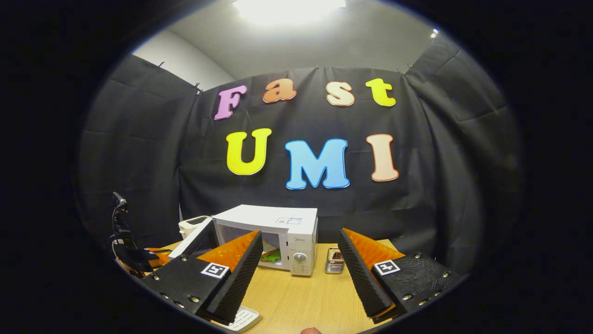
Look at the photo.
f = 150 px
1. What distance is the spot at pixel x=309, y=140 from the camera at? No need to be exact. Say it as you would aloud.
eighty-two centimetres
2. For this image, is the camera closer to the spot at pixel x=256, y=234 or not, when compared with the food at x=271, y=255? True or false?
true
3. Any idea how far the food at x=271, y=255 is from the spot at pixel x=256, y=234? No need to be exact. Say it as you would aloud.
forty-nine centimetres
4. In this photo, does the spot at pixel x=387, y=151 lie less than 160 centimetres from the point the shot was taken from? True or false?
true
